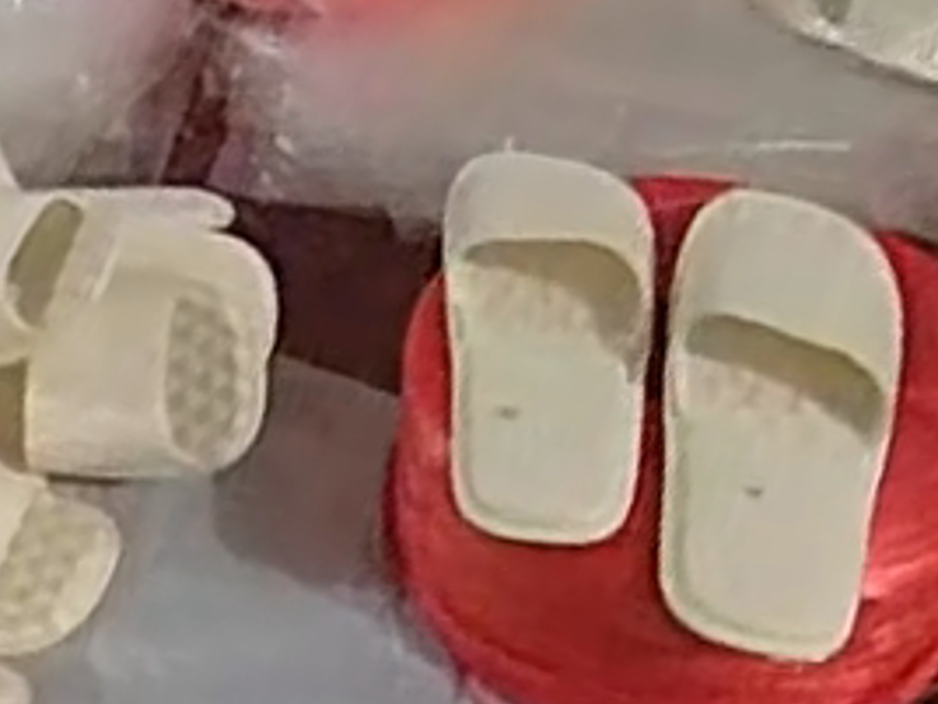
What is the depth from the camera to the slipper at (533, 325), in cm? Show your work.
Edges: (546, 157), (546, 547)
True size across the view ≈ 18.0 cm
Apparent size = 547 - 157 = 390 px
Focal length ≈ 2080 px
Distance = focal length · true size / apparent size = 2080 · 18.0 / 390 = 96.0 cm
